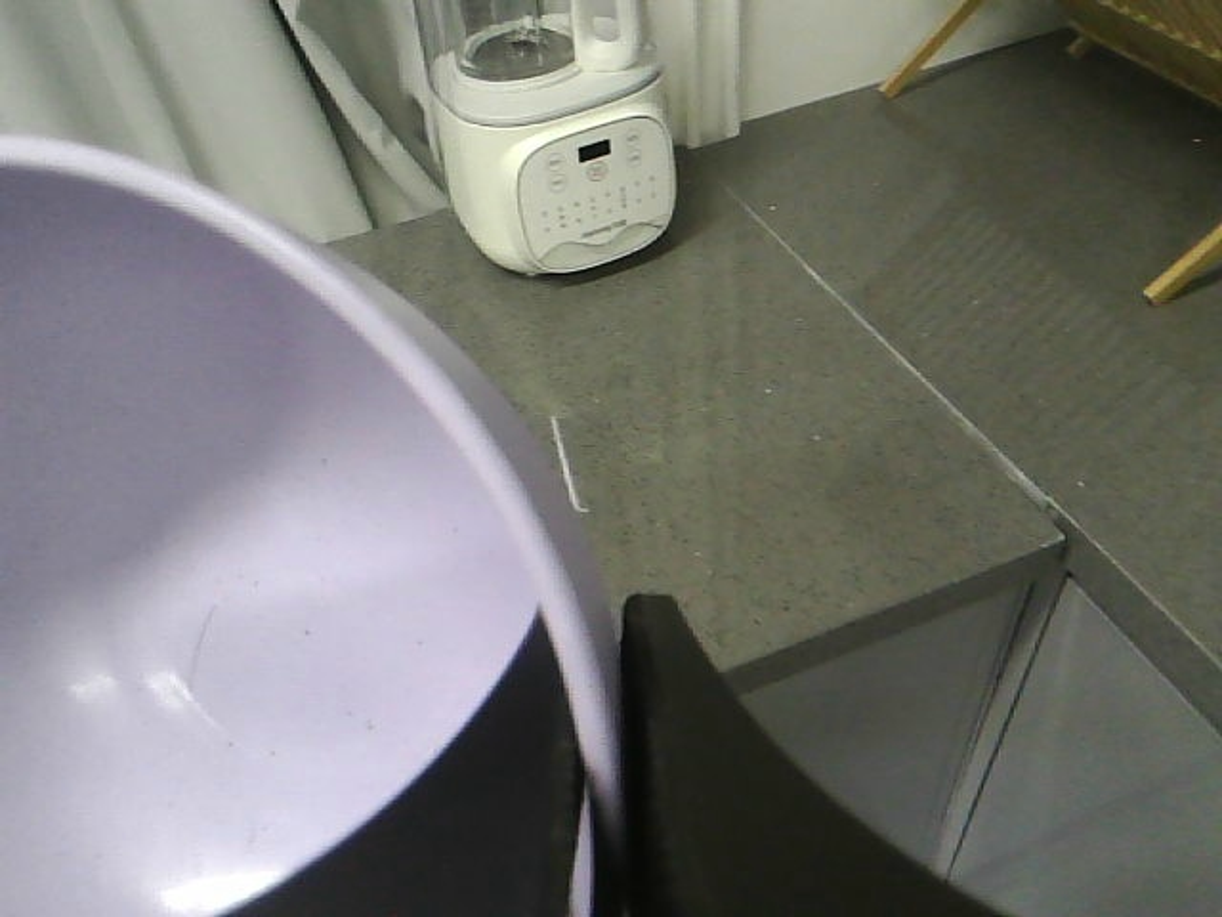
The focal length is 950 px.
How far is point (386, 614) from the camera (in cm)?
15.8
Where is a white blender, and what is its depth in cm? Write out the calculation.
Pixel: (554, 138)
Edges: (440, 144), (663, 109)
Size in the image = √((663 − 440)² + (144 − 109)²) = 226 px
Physical size ≈ 20.8 cm
Depth = focal length × physical size / size in the image = 950 × 20.8 / 226 = 87.4 cm
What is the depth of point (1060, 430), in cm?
69.6
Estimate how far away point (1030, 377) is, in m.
0.74
